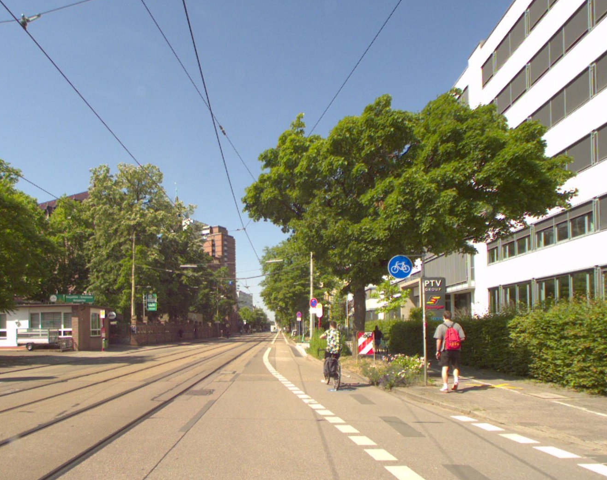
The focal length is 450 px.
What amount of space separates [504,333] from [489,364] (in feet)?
6.85

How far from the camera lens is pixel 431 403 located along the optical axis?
9166 millimetres

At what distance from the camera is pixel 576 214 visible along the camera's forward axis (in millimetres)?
25445

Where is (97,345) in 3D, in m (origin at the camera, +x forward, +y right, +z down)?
(32.64, -16.51, 8.05)

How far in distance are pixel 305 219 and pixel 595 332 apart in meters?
8.02

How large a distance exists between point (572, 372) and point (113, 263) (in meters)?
49.7

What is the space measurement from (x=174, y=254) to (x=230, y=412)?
61034 millimetres

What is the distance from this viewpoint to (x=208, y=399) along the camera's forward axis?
29.7 ft

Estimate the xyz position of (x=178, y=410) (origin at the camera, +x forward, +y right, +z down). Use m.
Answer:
(7.78, -2.37, 3.13)

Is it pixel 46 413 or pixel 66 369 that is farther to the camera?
pixel 66 369

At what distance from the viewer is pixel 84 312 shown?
30.8 meters

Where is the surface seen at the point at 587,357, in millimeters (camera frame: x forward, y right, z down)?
(10287, 5718, 2487)

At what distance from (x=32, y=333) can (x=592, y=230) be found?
32799mm

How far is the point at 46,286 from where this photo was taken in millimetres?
55973

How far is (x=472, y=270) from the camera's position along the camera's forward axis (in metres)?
36.5

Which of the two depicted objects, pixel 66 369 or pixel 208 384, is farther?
pixel 66 369

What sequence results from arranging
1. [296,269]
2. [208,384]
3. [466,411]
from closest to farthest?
1. [466,411]
2. [208,384]
3. [296,269]

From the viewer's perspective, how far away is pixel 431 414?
780cm

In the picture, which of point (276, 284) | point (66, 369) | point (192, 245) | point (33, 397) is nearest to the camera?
point (33, 397)

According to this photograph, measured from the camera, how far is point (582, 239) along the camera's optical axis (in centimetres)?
2485

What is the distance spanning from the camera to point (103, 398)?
29.5 ft

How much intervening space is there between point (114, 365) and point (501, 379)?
15.0 metres

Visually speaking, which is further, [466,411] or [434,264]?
[434,264]
